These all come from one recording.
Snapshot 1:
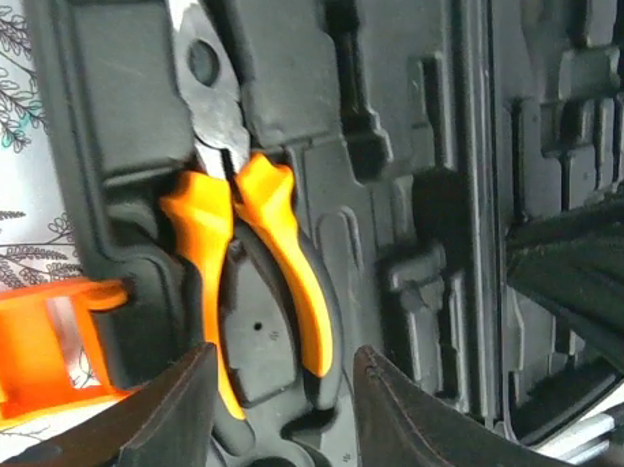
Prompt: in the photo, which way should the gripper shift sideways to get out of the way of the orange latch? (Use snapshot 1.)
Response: right

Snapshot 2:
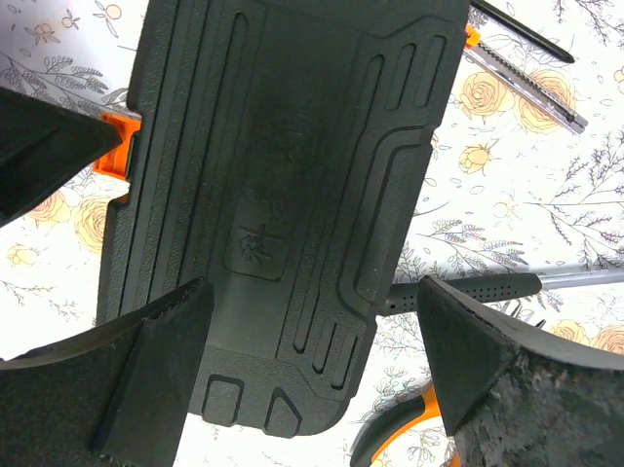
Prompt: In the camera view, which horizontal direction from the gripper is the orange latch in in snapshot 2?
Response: left

